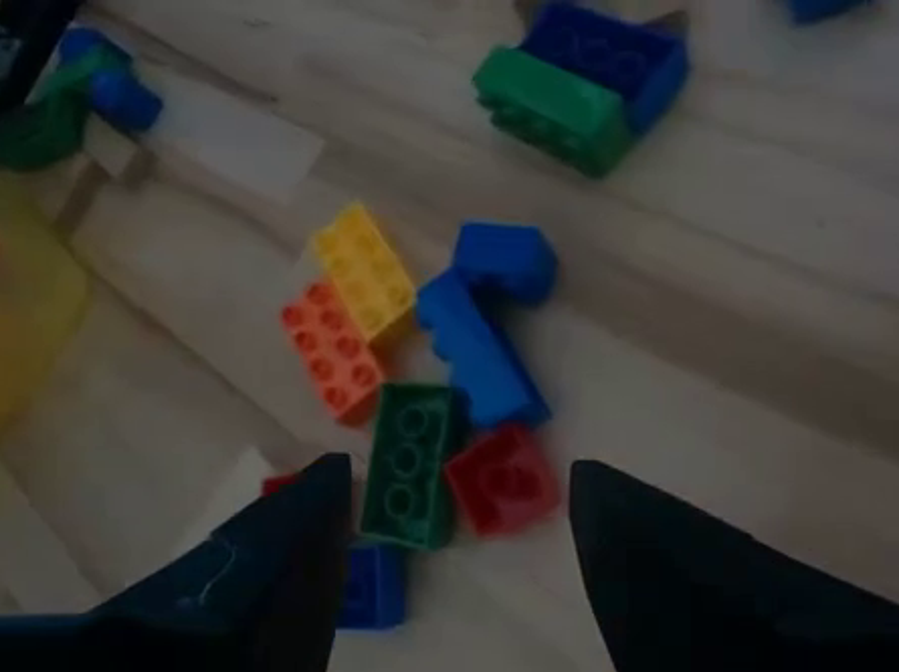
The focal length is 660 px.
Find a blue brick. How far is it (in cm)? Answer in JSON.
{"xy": [469, 342], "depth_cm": 24.7}
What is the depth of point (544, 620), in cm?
24.3
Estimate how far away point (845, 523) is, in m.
0.207
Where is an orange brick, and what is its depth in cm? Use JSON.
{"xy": [326, 336], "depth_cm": 29.5}
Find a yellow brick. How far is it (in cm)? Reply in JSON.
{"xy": [352, 251], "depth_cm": 29.9}
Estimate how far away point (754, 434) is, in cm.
22.4
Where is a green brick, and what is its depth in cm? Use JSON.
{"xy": [554, 109], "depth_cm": 25.3}
